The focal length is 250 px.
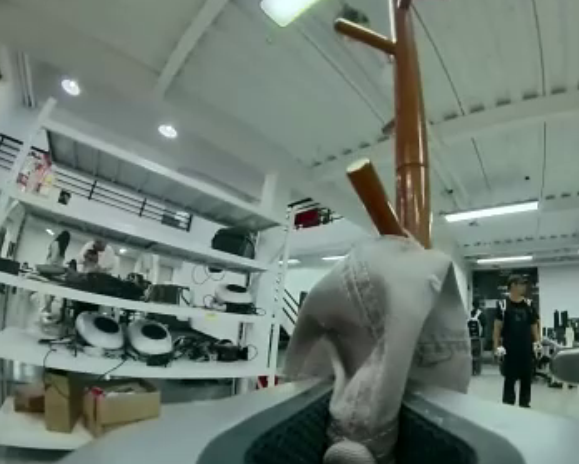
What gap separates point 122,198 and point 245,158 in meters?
6.171

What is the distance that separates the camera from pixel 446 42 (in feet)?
4.191

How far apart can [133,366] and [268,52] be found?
7.579 ft

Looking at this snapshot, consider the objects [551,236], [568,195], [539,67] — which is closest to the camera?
[539,67]

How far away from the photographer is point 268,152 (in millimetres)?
2797

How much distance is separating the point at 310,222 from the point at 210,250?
14.632 ft

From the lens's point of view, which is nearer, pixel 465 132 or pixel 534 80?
pixel 534 80

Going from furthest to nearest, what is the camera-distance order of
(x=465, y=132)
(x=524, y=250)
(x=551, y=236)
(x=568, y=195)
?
(x=524, y=250)
(x=551, y=236)
(x=568, y=195)
(x=465, y=132)

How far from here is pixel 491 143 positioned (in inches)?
76.67

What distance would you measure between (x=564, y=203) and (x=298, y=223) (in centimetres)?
545.9

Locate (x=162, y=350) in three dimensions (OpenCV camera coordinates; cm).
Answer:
(-87.2, 75.3, 153.4)

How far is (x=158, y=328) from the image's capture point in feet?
5.620

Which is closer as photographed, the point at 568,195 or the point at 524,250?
the point at 568,195

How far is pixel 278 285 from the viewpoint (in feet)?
6.987

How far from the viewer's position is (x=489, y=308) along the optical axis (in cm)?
451.4

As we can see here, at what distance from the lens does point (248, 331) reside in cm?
225.2

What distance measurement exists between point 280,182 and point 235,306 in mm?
1467

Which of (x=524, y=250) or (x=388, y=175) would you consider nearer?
(x=388, y=175)

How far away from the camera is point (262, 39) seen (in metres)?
1.646

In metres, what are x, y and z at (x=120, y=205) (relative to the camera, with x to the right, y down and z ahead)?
(-4.863, -0.823, 6.892)

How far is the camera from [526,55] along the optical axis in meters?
1.071

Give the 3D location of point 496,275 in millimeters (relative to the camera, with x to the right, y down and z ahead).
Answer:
(4867, 957, 4612)

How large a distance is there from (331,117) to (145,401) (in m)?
2.650
